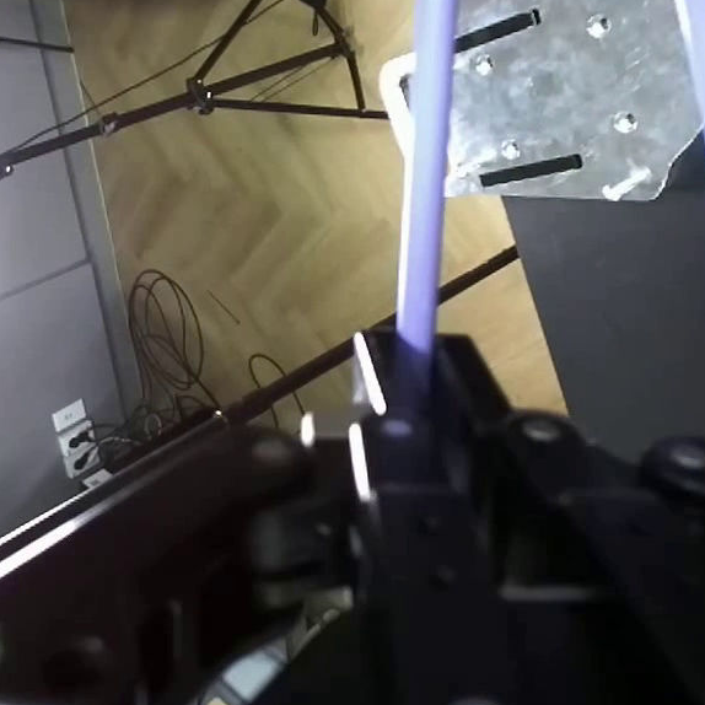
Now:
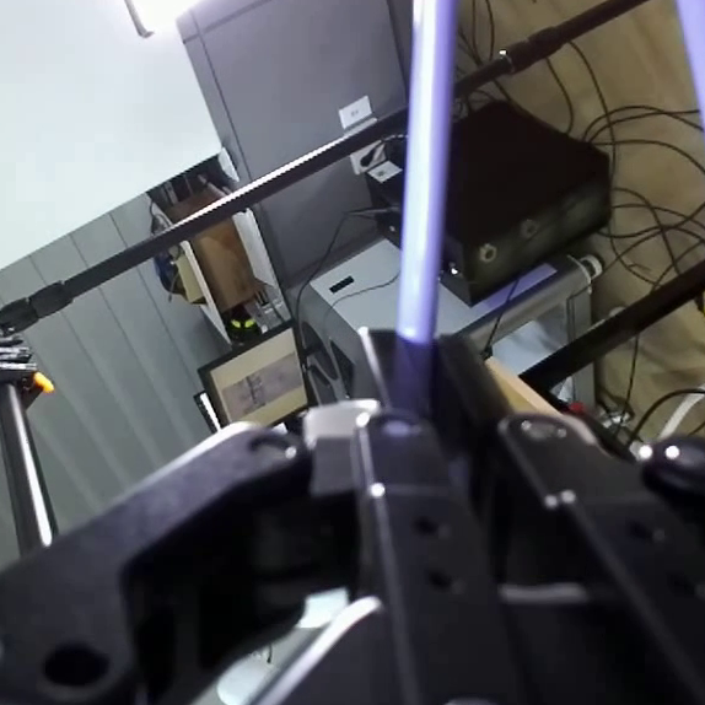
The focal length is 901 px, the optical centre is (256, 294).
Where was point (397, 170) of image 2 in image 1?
[112, 476]
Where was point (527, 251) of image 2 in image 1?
hidden
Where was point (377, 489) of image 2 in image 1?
on the gripper
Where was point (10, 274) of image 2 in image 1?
out of view
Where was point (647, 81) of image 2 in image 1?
[341, 399]
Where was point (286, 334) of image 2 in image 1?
out of view
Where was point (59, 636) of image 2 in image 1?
on the gripper
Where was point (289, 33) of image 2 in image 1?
[2, 339]
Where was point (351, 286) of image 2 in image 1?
hidden
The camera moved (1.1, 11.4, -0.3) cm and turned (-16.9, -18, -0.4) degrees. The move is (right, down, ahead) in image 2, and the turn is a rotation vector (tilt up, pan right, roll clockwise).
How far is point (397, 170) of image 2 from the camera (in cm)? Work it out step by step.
In image 1: (112, 476)
Lens distortion: small
Corrected for the turn = (112, 476) rotated by (16.9, 18, 0.4) degrees = (399, 205)
Disparity in y = 205 - 170 = 35 px
Pixels from centre = 205 - 294 = -89 px
Depth = (focal length × move down - pixels from centre × move ahead) / disparity = (901 × 11.4 - (-89) × (-0.3)) / 35 = (10271.4 - 26.7) / 35 = 10244.7 / 35 = 292.7 cm
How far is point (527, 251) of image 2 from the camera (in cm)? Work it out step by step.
In image 1: hidden, so can't triangulate
Estimated depth ≈ 256.0 cm
